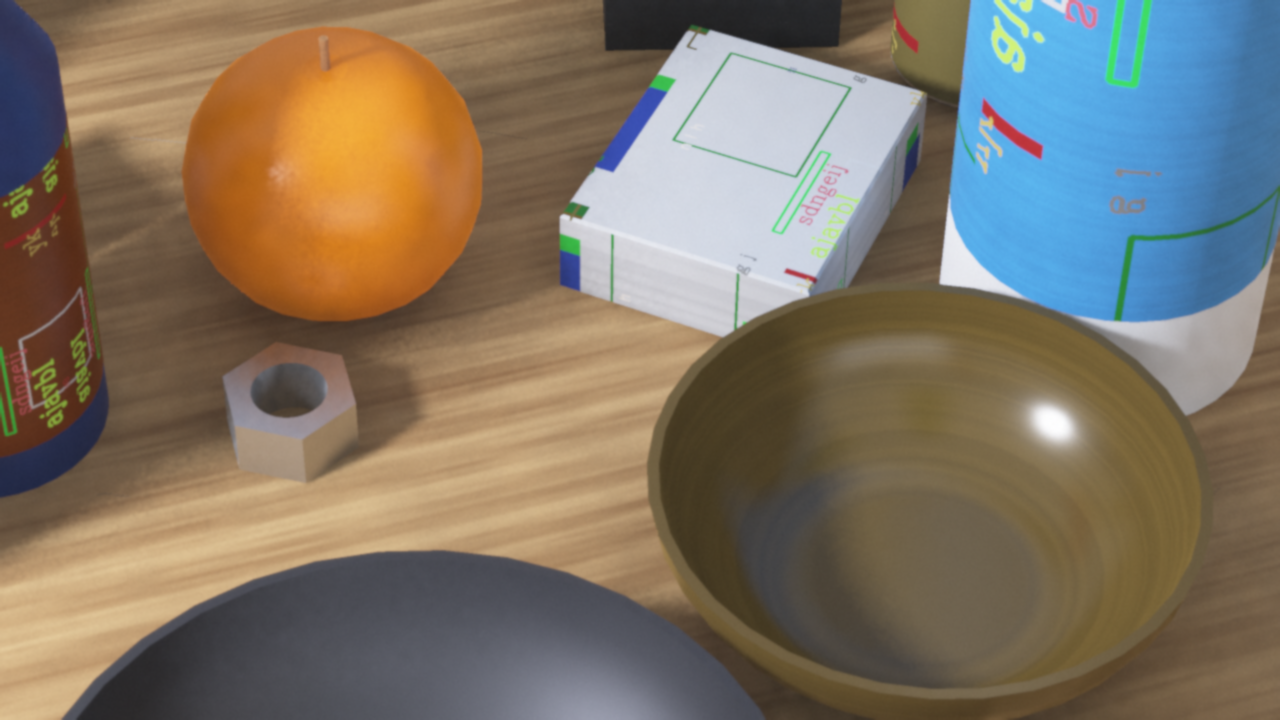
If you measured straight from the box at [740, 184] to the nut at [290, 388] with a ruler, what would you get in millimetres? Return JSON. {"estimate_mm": 137}
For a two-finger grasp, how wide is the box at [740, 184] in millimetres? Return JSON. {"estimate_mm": 80}
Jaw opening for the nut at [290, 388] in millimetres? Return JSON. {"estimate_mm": 33}
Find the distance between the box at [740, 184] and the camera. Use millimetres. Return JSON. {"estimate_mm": 879}
